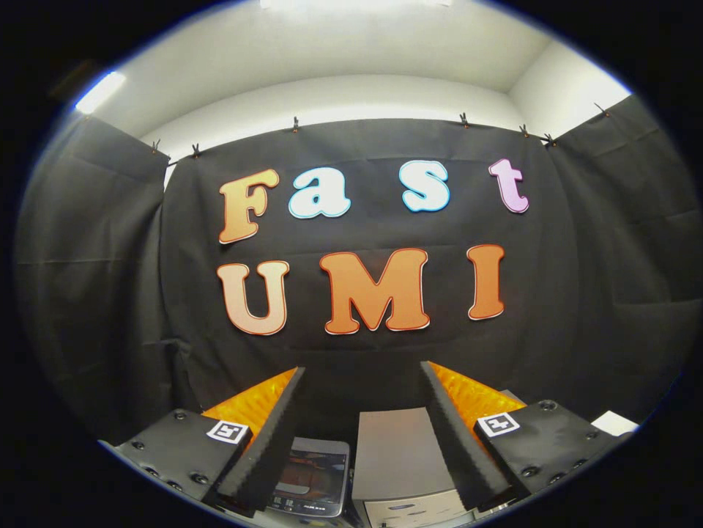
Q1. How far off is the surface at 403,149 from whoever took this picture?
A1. 858 mm.

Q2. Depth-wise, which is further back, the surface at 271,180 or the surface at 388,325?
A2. The surface at 271,180.

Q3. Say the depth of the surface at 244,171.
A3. 931 mm.

